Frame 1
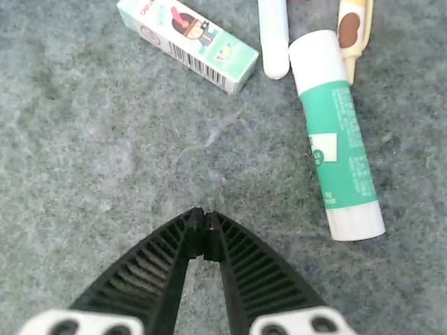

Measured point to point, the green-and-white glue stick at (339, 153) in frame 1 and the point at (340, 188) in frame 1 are 14 mm apart.
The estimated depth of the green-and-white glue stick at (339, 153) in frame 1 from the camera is 121 mm.
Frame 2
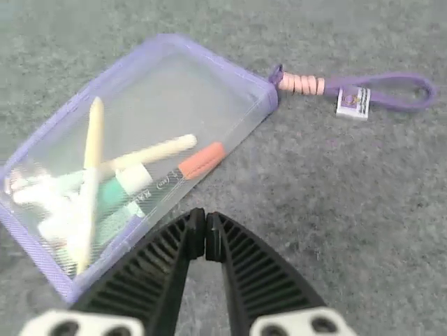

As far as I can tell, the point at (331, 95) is 302 mm from the camera.
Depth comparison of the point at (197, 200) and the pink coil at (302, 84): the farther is the pink coil at (302, 84).
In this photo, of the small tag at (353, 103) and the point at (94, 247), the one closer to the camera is the point at (94, 247).
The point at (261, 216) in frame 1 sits 138 mm from the camera.
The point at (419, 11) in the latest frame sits 365 mm from the camera.
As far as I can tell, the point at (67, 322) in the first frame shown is 70 mm from the camera.
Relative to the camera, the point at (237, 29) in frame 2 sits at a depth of 350 mm.
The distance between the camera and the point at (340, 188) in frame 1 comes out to 123 mm.
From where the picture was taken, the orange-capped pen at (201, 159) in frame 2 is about 249 mm away.
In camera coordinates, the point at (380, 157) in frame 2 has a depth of 265 mm.
